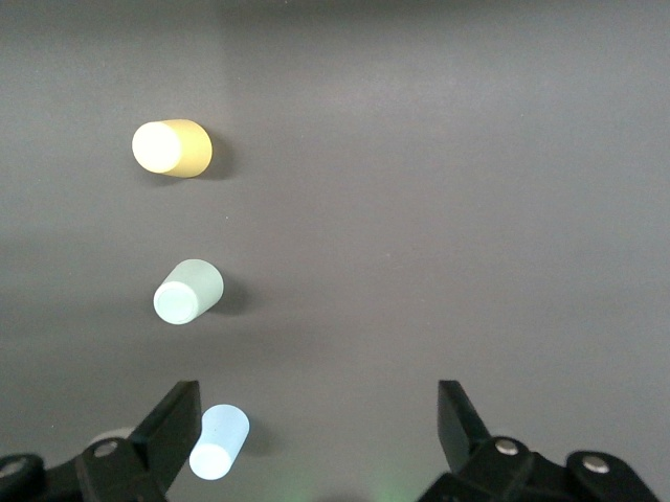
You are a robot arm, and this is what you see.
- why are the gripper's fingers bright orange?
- they're not, they're black
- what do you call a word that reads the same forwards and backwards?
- a palindrome
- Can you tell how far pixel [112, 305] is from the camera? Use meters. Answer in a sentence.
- Pixel [112, 305] sits 0.586 m from the camera.
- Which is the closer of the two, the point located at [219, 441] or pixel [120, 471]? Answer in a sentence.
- From the camera's viewpoint, the closer of the point located at [219, 441] and pixel [120, 471] is pixel [120, 471].
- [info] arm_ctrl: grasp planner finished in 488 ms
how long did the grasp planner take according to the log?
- 488 ms
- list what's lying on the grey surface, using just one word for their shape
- cylinders
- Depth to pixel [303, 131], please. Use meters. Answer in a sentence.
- The image puts pixel [303, 131] at a depth of 0.539 m.
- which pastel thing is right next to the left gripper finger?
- the light blue one
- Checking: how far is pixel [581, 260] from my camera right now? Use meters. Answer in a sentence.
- The image puts pixel [581, 260] at a depth of 0.591 m.
